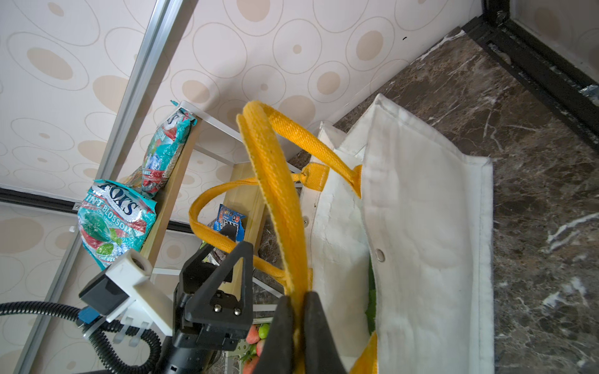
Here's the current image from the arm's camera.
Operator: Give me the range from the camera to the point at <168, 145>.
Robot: about 0.311m
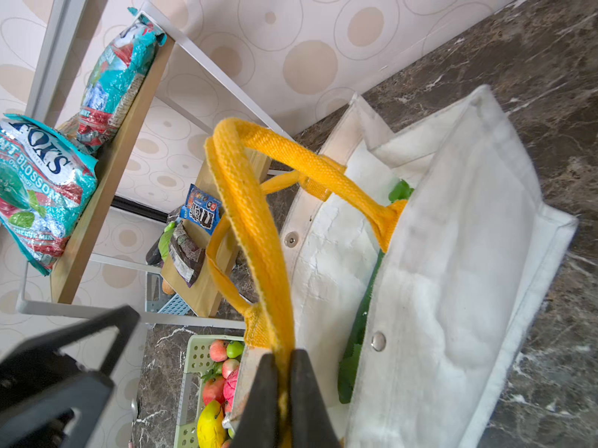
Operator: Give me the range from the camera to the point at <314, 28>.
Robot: about 0.414m
